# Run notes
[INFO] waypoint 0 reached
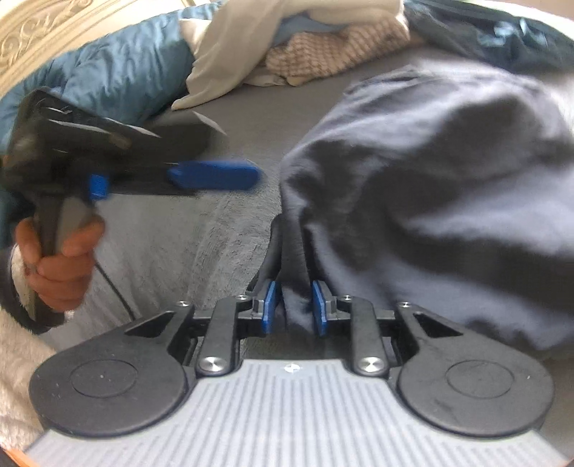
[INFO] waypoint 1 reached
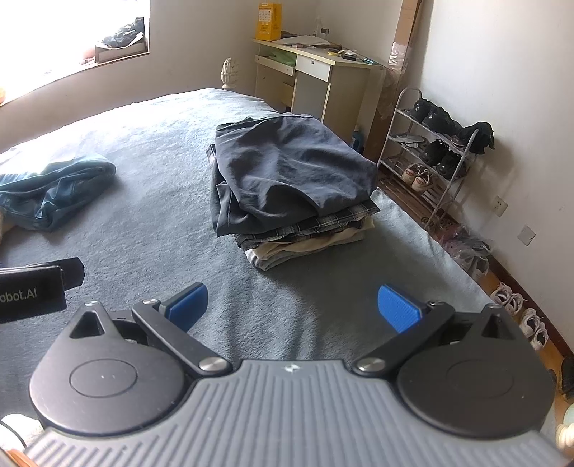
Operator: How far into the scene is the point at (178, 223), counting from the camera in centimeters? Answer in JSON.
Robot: {"answer_cm": 46.0}
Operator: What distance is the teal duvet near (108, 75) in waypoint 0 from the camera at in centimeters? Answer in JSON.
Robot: {"answer_cm": 47.4}
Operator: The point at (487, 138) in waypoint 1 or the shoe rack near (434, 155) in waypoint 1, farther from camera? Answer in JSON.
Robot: {"answer": "shoe rack near (434, 155) in waypoint 1"}
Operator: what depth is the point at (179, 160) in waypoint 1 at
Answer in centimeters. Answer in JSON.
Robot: {"answer_cm": 60.5}
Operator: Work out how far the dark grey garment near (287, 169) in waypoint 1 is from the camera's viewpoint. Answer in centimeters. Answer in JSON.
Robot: {"answer_cm": 40.4}
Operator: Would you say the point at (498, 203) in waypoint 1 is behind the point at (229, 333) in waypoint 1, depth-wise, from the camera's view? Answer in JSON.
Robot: {"answer": true}
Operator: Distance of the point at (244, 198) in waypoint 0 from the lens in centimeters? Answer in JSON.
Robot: {"answer_cm": 26.9}
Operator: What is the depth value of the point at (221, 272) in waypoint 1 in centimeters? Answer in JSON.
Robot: {"answer_cm": 40.1}
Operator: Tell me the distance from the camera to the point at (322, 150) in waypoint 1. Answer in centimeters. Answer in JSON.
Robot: {"answer_cm": 44.1}
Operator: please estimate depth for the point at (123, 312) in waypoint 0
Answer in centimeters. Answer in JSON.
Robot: {"answer_cm": 24.7}
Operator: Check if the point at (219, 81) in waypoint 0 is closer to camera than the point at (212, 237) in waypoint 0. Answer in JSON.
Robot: {"answer": false}
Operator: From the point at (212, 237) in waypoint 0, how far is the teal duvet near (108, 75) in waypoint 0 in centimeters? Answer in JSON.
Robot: {"answer_cm": 59.2}
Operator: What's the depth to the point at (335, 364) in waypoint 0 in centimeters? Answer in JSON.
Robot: {"answer_cm": 6.6}
